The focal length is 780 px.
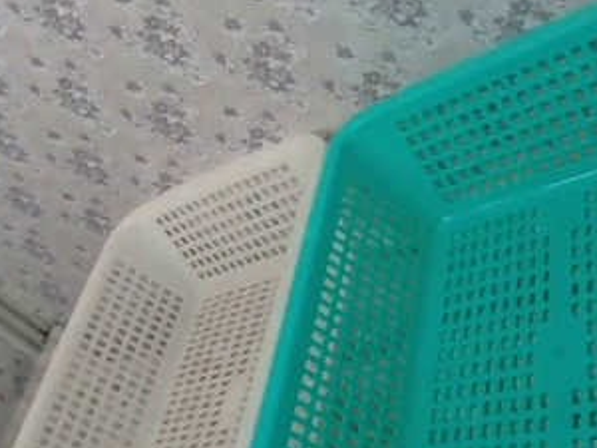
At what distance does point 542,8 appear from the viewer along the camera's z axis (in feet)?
1.75

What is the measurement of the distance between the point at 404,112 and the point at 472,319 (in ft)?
0.51

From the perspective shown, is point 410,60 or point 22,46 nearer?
point 410,60

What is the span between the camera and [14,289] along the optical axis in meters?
0.95

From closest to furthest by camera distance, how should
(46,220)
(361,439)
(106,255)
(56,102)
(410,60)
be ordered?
(361,439), (410,60), (56,102), (106,255), (46,220)

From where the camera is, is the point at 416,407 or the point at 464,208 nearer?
the point at 416,407

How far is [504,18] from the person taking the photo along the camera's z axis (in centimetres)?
54.3

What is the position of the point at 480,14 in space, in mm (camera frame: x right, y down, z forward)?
(120, -140, 543)

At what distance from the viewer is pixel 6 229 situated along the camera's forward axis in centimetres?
85.1

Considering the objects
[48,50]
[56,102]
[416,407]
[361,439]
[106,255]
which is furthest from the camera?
[106,255]

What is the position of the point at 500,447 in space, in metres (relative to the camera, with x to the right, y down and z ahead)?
(0.116, 0.130, 0.463)

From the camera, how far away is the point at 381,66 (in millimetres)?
590

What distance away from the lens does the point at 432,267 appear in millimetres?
591

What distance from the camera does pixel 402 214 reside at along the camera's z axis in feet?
1.97

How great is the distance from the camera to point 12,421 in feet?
2.85

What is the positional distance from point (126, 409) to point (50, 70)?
30.6cm

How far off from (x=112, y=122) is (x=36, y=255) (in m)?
0.27

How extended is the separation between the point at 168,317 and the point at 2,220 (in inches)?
9.60

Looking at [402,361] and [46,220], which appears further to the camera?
[46,220]

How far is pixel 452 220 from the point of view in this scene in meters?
0.61

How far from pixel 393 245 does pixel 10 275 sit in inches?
21.60

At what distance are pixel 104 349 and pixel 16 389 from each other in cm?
34.8

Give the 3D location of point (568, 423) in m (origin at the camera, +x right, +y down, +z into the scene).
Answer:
(0.148, 0.111, 0.448)
